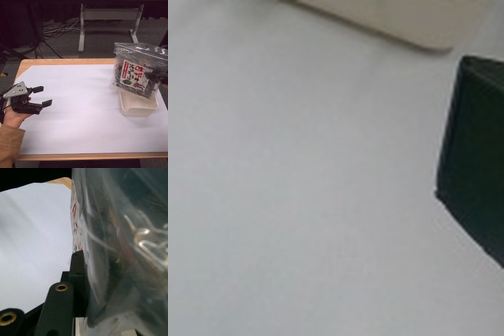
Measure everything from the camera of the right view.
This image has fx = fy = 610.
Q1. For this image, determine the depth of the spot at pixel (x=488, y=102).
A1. 4.0 in

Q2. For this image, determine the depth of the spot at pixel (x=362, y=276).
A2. 11.5 in

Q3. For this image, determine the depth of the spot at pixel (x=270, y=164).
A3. 12.9 in

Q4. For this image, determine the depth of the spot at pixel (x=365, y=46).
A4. 17.1 in

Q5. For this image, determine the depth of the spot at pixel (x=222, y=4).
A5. 17.2 in

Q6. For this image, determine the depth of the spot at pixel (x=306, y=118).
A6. 14.3 in

